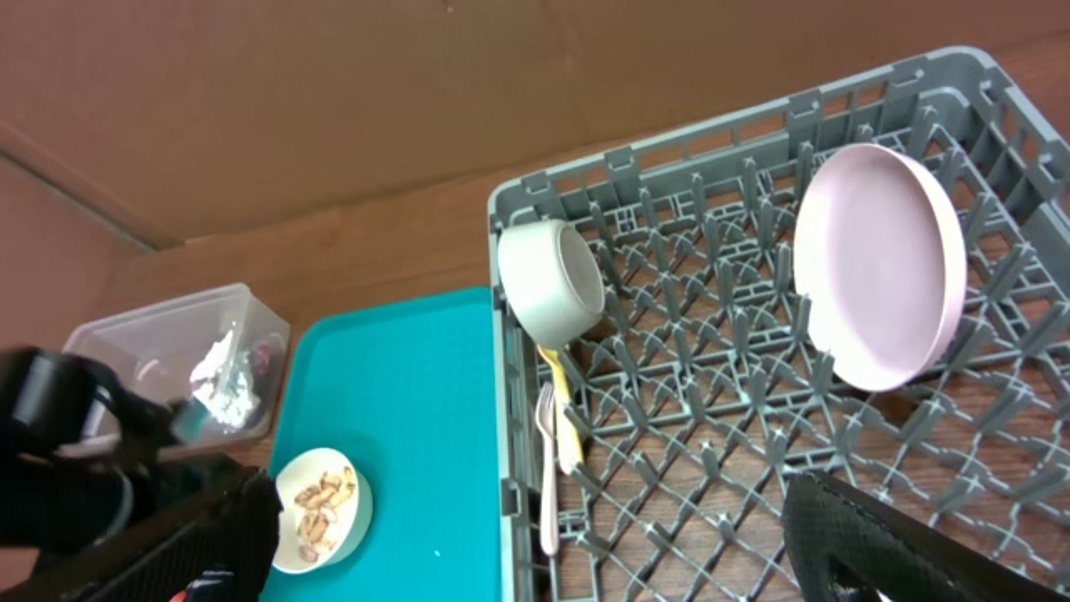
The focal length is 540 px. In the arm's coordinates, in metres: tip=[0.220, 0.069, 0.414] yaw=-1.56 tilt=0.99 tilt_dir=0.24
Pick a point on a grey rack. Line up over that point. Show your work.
Grey rack: at (703, 552)
Spot straight below the gripper: (698, 590)
Error right in the image ≈ 0.007 m
Error up in the image ≈ 0.028 m
Image right, in the arm's axes = (cos(yaw), sin(yaw)) = (cos(-1.56), sin(-1.56)) = (0.011, -1.000)
Image up, in the arm's axes = (-sin(yaw), cos(yaw)) = (1.000, 0.011)
Move = error right · image right + error up · image up = 0.007 · (0.011, -1.000) + 0.028 · (1.000, 0.011) = (0.028, -0.007) m
Target = tip + move = (0.220, 0.069) + (0.028, -0.007) = (0.248, 0.062) m
Distance to move = √(0.028² + (-0.007)²) = 0.029 m
Lined up already (within 0.02 m)? 0.029 ≥ 0.02, so no
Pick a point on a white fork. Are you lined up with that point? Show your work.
White fork: at (547, 477)
Spot straight below the gripper: (698, 590)
Error right in the image ≈ -0.120 m
Error up in the image ≈ 0.092 m
Image right, in the arm's axes = (cos(yaw), sin(yaw)) = (cos(-1.56), sin(-1.56)) = (0.011, -1.000)
Image up, in the arm's axes = (-sin(yaw), cos(yaw)) = (1.000, 0.011)
Move = error right · image right + error up · image up = -0.120 · (0.011, -1.000) + 0.092 · (1.000, 0.011) = (0.091, 0.121) m
Target = tip + move = (0.220, 0.069) + (0.091, 0.121) = (0.311, 0.190) m
Distance to move = √(0.091² + 0.121²) = 0.151 m
Lined up (within 0.02 m)? 0.151 ≥ 0.02, so no
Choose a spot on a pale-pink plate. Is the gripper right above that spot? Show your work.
Pale-pink plate: at (878, 258)
Spot straight below the gripper: (698, 590)
Error right in the image ≈ 0.172 m
Error up in the image ≈ 0.222 m
Image right, in the arm's axes = (cos(yaw), sin(yaw)) = (cos(-1.56), sin(-1.56)) = (0.011, -1.000)
Image up, in the arm's axes = (-sin(yaw), cos(yaw)) = (1.000, 0.011)
Move = error right · image right + error up · image up = 0.172 · (0.011, -1.000) + 0.222 · (1.000, 0.011) = (0.224, -0.170) m
Target = tip + move = (0.220, 0.069) + (0.224, -0.170) = (0.444, -0.101) m
Distance to move = √(0.224² + (-0.170)²) = 0.281 m
Lined up (within 0.02 m)? 0.281 ≥ 0.02, so no
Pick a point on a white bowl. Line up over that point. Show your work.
White bowl: at (552, 276)
Spot straight below the gripper: (698, 590)
Error right in the image ≈ -0.072 m
Error up in the image ≈ 0.216 m
Image right, in the arm's axes = (cos(yaw), sin(yaw)) = (cos(-1.56), sin(-1.56)) = (0.011, -1.000)
Image up, in the arm's axes = (-sin(yaw), cos(yaw)) = (1.000, 0.011)
Move = error right · image right + error up · image up = -0.072 · (0.011, -1.000) + 0.216 · (1.000, 0.011) = (0.215, 0.074) m
Target = tip + move = (0.220, 0.069) + (0.215, 0.074) = (0.435, 0.143) m
Distance to move = √(0.215² + 0.074²) = 0.227 m
Lined up already (within 0.02 m)? 0.227 ≥ 0.02, so no
